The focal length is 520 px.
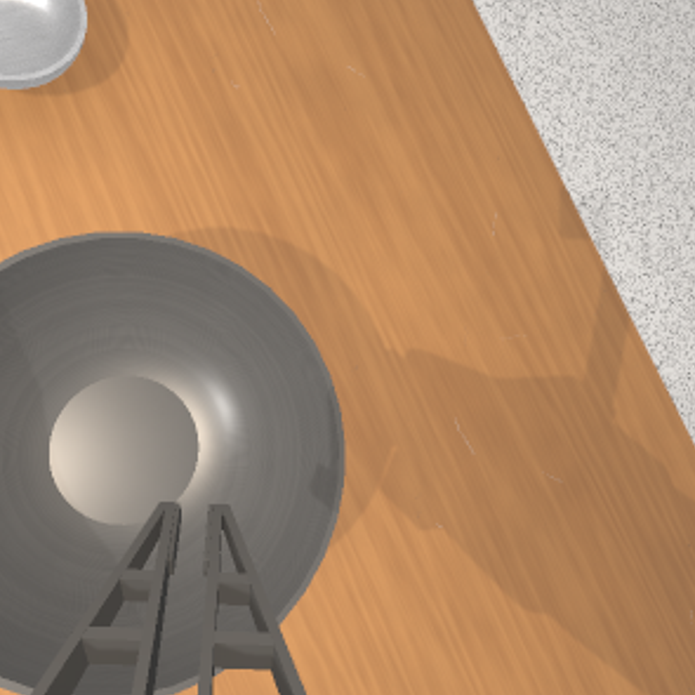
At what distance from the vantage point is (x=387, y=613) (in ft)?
0.974

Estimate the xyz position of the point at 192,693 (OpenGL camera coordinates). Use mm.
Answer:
(-77, -170, -243)

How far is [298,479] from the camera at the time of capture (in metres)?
0.246

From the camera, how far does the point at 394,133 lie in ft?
1.179

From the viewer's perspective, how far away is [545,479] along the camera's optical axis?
362mm

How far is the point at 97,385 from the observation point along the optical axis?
0.242 metres

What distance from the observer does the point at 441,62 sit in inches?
15.32

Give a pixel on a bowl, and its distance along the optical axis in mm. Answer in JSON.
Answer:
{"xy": [88, 448], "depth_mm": 235}

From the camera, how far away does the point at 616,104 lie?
5.247 ft

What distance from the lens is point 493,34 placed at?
144.9 centimetres

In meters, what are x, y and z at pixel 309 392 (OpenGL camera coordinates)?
(-0.020, -0.021, -0.244)
